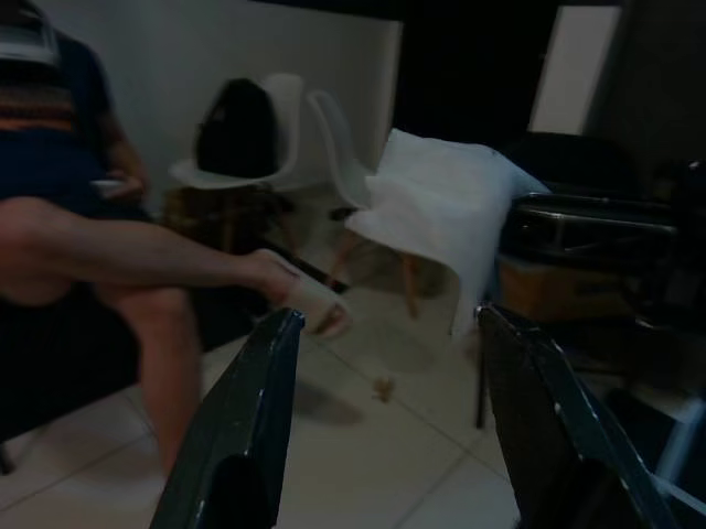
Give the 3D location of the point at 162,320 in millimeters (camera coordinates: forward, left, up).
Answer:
(807, 354, -104)

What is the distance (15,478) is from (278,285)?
2.187 feet

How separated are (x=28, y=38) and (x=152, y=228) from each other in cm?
50.9

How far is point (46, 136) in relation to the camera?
0.94 metres

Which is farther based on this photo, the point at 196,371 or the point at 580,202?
the point at 196,371

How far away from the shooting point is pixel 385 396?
4.050ft

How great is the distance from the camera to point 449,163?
0.561 ft

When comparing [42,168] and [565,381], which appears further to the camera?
[42,168]

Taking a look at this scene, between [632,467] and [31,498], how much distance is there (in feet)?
3.80

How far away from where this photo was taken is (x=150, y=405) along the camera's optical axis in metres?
0.82

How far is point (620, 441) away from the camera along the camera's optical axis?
0.07 m

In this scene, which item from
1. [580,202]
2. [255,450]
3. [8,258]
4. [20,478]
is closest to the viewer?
[255,450]

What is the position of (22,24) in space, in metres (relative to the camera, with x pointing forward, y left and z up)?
(0.913, 0.688, 0.485)

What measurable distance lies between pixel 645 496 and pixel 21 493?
3.853 feet

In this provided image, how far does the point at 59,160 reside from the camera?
94.7 centimetres

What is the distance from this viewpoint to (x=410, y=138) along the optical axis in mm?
180

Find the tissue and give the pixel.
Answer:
(441, 203)

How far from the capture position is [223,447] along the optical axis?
67 millimetres
